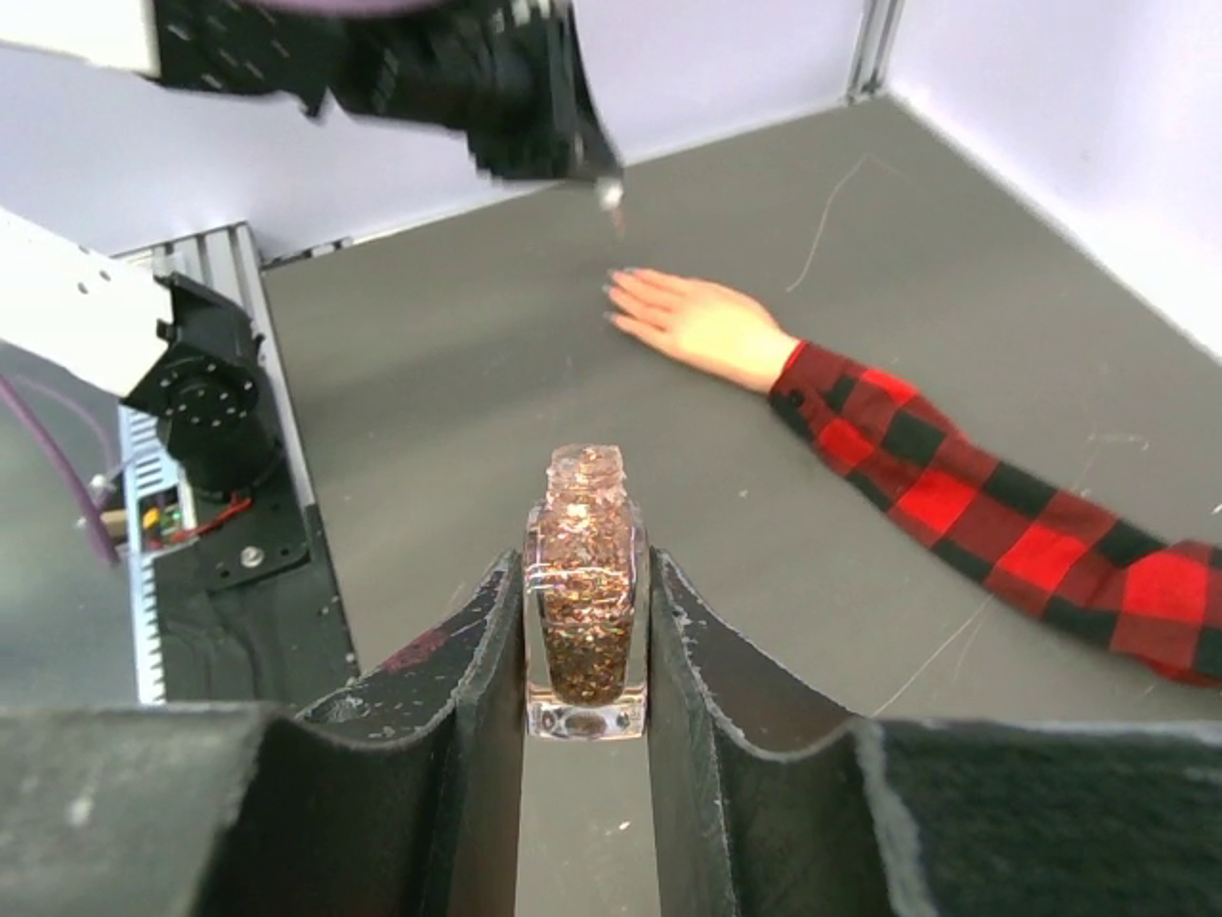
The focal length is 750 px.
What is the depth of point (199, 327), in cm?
44.8
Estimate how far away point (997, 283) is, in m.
0.660
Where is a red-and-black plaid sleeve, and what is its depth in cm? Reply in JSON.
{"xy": [1051, 553], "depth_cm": 46.7}
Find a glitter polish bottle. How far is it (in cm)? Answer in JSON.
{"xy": [587, 549], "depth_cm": 11.9}
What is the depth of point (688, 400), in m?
0.591
